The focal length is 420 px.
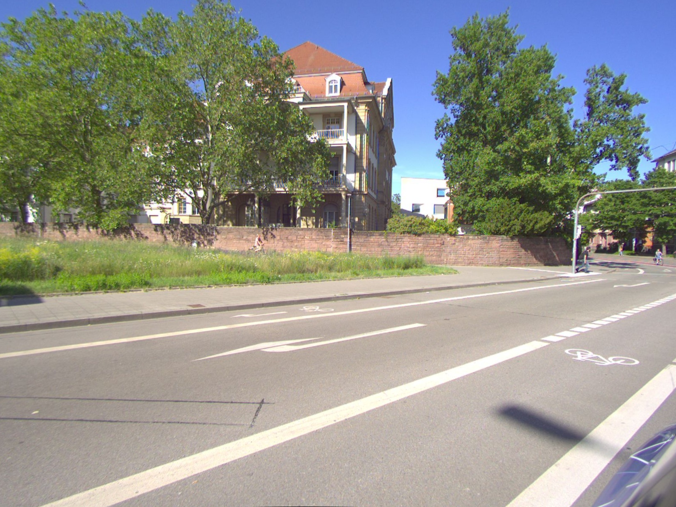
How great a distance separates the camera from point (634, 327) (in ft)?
28.6

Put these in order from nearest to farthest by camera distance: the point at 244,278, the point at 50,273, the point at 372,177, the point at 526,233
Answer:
the point at 50,273
the point at 244,278
the point at 526,233
the point at 372,177

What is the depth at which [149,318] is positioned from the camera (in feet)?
27.4

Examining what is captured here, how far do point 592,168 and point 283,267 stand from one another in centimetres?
2889

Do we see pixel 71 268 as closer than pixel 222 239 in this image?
Yes

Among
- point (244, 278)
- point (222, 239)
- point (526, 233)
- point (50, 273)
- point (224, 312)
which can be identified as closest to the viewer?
point (224, 312)

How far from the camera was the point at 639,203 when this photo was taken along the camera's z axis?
7991 cm

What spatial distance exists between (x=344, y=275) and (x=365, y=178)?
87.8 ft

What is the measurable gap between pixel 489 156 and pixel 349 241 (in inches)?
516

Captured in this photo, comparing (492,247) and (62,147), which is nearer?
(492,247)

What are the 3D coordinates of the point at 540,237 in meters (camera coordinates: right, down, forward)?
(16.08, -1.27, 34.87)

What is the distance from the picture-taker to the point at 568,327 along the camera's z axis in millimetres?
8587

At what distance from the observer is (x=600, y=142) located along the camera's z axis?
32.5 m

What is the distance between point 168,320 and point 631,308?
1160cm

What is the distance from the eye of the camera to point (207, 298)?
10368 millimetres

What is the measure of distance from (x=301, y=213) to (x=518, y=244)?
19.2 m

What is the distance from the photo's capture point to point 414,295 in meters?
13.8

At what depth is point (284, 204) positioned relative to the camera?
4706 centimetres

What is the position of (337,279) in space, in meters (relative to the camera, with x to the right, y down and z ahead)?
(-0.05, 0.95, 16.30)

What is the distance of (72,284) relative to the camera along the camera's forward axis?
10.2 metres

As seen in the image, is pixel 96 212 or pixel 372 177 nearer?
pixel 96 212

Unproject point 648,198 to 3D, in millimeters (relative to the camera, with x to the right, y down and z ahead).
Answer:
(54347, -9360, 77926)

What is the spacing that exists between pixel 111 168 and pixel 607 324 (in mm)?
29506
